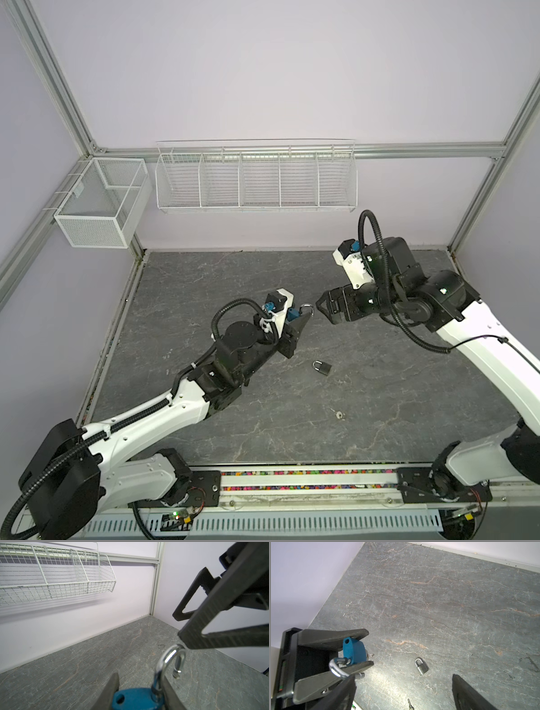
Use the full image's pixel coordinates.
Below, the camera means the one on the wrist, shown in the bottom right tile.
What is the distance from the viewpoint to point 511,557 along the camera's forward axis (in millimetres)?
395

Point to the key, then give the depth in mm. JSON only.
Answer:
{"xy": [410, 707], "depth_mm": 357}

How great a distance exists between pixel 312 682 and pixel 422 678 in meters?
0.322

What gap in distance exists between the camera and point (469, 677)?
0.339 m

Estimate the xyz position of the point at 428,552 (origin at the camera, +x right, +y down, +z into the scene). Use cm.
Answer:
(11.3, -33.5, 48.7)

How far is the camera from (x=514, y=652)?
328 millimetres

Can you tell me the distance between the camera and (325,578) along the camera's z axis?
549 mm

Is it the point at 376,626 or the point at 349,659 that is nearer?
the point at 349,659

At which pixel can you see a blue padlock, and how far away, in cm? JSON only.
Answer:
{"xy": [353, 651], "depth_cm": 13.8}

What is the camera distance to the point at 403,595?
0.463 meters

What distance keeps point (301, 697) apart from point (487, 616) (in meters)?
0.483

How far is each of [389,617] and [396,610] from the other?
41 mm

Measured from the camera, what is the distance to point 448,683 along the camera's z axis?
13.71 inches

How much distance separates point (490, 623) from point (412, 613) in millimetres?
271

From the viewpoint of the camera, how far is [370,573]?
54.2 centimetres

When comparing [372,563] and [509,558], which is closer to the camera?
[509,558]

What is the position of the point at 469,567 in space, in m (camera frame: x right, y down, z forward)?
(0.264, -0.226, 0.422)

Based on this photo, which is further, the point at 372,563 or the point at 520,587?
the point at 372,563

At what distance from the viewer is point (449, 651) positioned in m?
0.369
